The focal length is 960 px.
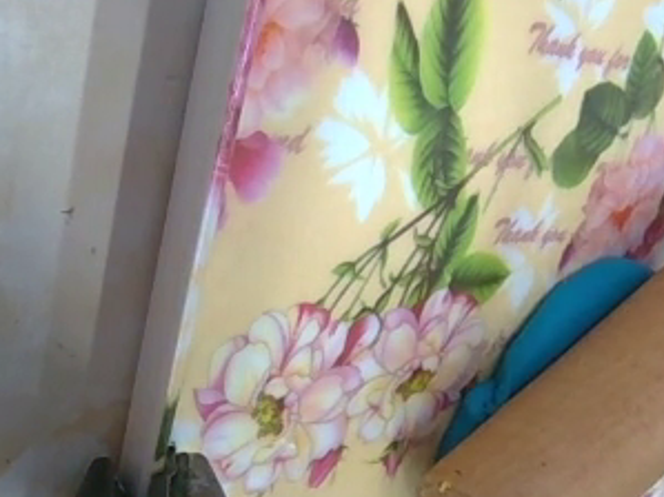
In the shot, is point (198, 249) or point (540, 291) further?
point (540, 291)

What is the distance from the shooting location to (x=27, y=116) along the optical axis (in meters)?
0.113

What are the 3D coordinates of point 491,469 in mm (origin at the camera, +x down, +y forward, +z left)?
(42, 189, -30)

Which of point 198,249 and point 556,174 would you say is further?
point 556,174

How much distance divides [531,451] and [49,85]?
12.1 cm

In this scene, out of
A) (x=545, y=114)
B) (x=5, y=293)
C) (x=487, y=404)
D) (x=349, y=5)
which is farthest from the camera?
(x=487, y=404)

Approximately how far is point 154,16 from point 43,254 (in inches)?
1.30

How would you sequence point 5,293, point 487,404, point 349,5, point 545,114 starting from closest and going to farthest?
point 5,293 → point 349,5 → point 545,114 → point 487,404

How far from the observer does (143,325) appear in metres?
0.137

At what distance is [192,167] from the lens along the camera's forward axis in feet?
0.425

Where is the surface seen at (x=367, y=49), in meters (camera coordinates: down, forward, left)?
(-0.029, 0.147, -0.004)

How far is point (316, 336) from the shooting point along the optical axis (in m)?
0.163

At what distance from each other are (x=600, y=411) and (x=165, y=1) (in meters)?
0.122

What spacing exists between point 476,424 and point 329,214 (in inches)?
2.83

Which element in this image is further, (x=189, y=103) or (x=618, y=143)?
(x=618, y=143)

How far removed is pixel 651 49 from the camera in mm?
203

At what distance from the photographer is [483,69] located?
168 millimetres

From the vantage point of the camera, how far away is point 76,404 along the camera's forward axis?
133 mm

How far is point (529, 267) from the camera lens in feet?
0.667

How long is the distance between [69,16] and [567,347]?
13.8 cm

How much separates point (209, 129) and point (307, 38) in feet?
0.068

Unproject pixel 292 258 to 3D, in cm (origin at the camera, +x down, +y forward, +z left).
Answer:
(0.2, 15.2, 0.7)

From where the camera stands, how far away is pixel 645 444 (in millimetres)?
199
